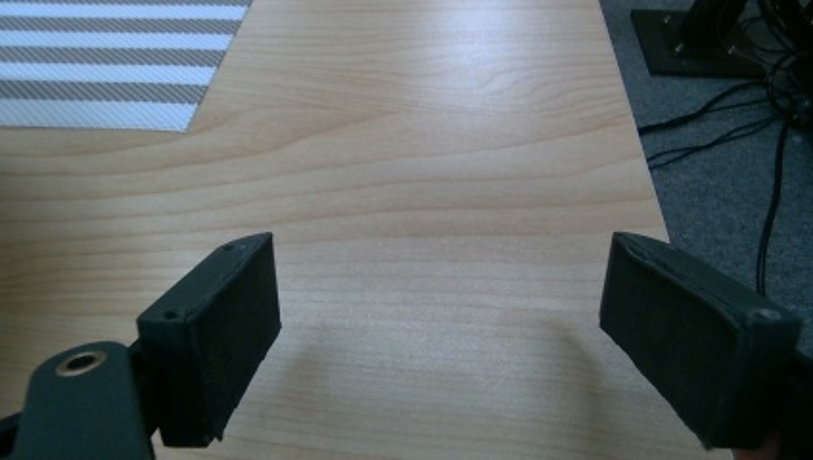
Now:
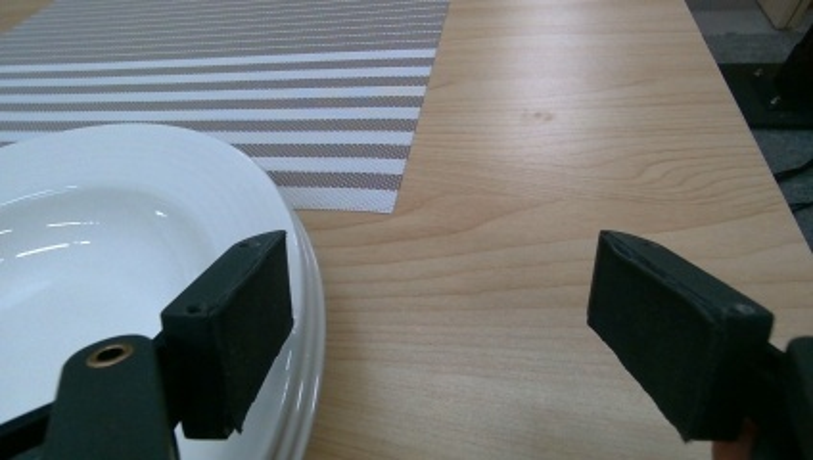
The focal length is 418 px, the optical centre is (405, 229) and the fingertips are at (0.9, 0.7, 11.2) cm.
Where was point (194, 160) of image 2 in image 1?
out of view
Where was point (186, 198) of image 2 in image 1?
out of view
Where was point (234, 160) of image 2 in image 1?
out of view
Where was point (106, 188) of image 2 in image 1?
out of view
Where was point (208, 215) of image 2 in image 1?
out of view
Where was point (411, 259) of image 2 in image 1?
[197, 186]
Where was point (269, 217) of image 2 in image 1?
out of view
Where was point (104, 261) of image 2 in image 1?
out of view
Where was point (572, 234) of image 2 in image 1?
[397, 152]
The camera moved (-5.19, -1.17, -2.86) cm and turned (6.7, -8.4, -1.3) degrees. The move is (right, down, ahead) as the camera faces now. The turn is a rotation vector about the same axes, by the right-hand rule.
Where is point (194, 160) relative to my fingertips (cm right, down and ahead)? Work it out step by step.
Same point in image 1: out of view, so can't triangulate
Estimated depth ≈ 15.7 cm
Right of the camera = (x − centre x) × depth ÷ focal length = (194 − 405) × 15.7 ÷ 418 = -7.9 cm
Down from the camera = (y − centre y) × depth ÷ focal length = (160 − 229) × 15.7 ÷ 418 = -2.6 cm
Offset = (right, down, depth) − fingertips = (-7.9, -2.6, 15.7) − (0.9, 0.7, 11.2) = (-8.8, -3.3, 4.5) cm
Between the fingers? no
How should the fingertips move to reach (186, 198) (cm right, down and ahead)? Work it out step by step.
Same point in image 1: out of view, so can't triangulate
Estimated depth ≈ 15.0 cm
Right of the camera = (x − centre x) × depth ÷ focal length = (186 − 405) × 15.0 ÷ 418 = -7.9 cm
Down from the camera = (y − centre y) × depth ÷ focal length = (198 − 229) × 15.0 ÷ 418 = -1.1 cm
Offset = (right, down, depth) − fingertips = (-7.9, -1.1, 15.0) − (0.9, 0.7, 11.2) = (-8.8, -1.8, 3.8) cm
Between the fingers? no
